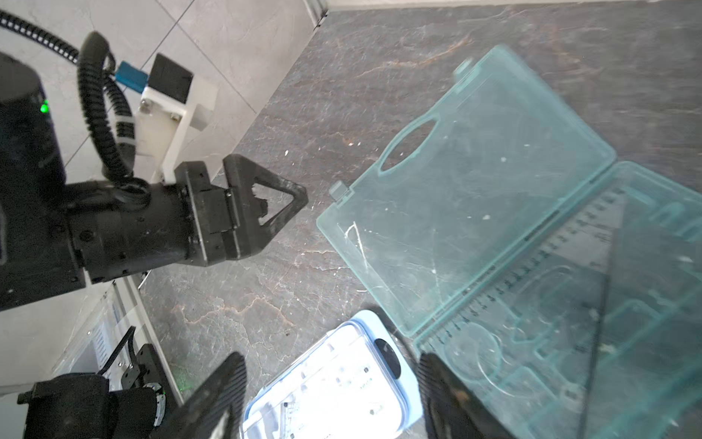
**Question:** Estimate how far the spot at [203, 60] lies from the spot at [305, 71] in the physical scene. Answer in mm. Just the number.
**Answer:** 199

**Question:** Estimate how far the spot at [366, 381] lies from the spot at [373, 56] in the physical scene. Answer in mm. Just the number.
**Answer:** 468

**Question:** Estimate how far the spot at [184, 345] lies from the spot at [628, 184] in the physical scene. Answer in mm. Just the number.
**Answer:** 576

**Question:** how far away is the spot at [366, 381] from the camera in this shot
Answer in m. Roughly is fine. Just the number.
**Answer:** 0.25

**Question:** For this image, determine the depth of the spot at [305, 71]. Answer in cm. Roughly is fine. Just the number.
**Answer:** 52

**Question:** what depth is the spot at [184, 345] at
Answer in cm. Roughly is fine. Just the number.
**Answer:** 38

